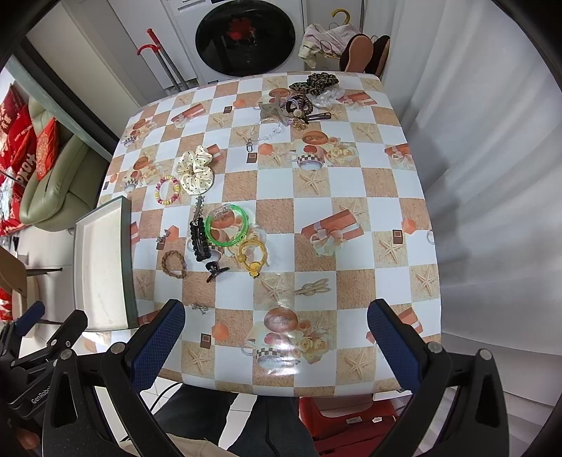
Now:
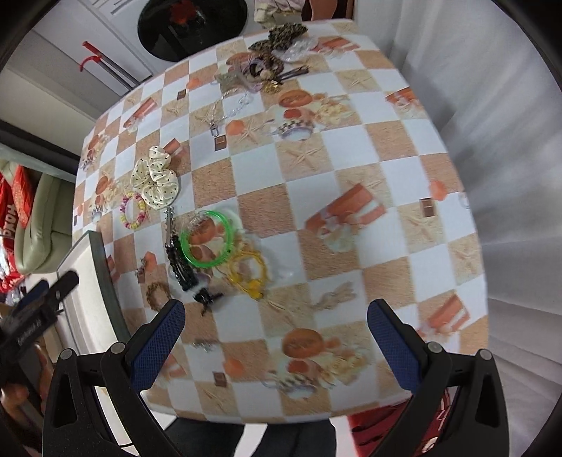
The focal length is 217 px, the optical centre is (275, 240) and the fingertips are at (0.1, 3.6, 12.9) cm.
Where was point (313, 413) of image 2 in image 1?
[278, 386]
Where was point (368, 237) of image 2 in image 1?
[347, 249]
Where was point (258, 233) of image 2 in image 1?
[266, 230]
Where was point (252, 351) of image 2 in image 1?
[239, 319]
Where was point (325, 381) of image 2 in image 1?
[293, 357]
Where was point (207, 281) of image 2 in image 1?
[218, 257]
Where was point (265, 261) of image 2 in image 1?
[266, 250]
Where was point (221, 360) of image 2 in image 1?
[212, 324]
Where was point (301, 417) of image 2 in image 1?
[267, 388]
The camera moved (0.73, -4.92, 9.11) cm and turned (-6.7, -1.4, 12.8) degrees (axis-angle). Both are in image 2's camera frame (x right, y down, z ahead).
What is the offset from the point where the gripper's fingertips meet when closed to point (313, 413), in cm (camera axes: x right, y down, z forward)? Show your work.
Same point in image 1: (278, 386)
Lens distortion: too large to triangulate
Estimated depth ≈ 23.0 cm
Right of the camera ≈ 5.4 cm
Down from the camera ≈ 24.5 cm
Offset = (right, down, depth) - fingertips = (5.4, 24.5, 23.0) - (0.1, 3.6, 12.9) = (5.3, 20.9, 10.1) cm
Between the fingers? no
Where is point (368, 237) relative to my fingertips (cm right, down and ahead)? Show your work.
Same point in image 1: (347, 249)
Lens distortion: small
Corrected for the turn = (347, 249) rotated by (6.7, 1.4, -12.8) degrees = (351, 207)
Parallax in y = 207 - 237 = -30 px
Pixels from centre = 207 - 240 = -33 px
Depth = (focal length * move down - pixels from centre * move ahead) / parallax = (217 * (-4.92) - (-33) * 9.11) / (-30) = (-1067.64 - (-300.63)) / (-30) = -767.01 / (-30) = 25.6 cm
Right of the camera ≈ 11.8 cm
Down from the camera ≈ -0.4 cm
Offset = (right, down, depth) - fingertips = (11.8, -0.4, 25.6) - (0.1, 3.6, 12.9) = (11.7, -4.0, 12.7) cm
Between the fingers? no
